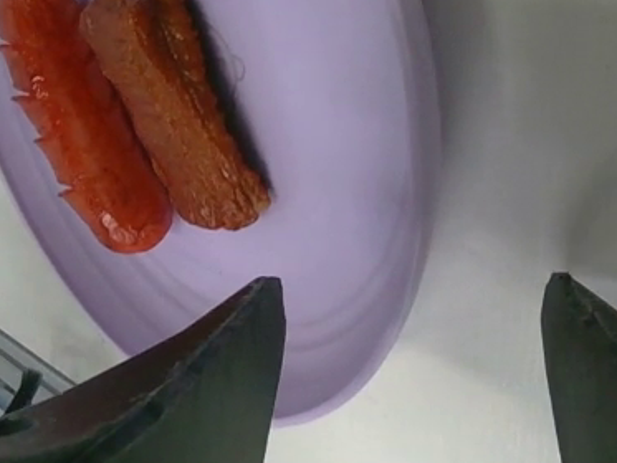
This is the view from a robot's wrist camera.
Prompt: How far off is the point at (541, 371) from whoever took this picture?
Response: 16.5 cm

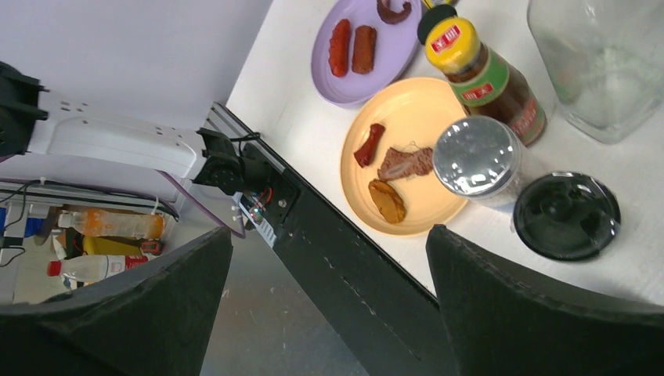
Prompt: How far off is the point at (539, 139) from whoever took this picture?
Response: 34.2 cm

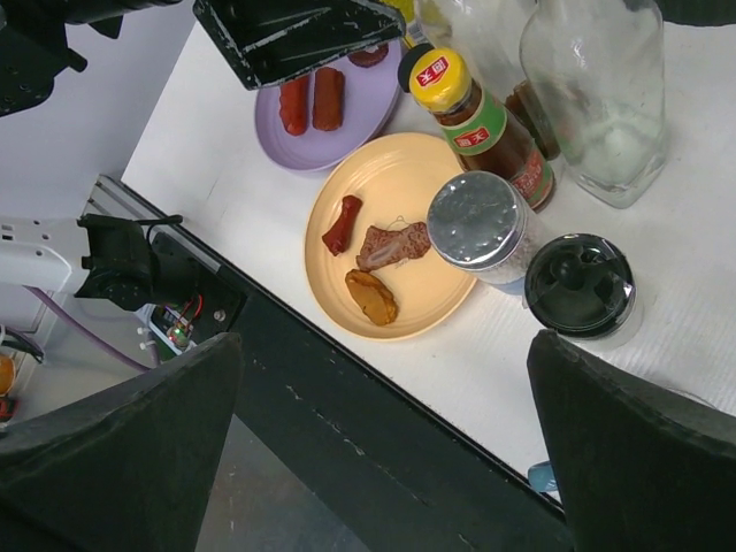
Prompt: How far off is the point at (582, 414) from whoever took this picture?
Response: 10.6 cm

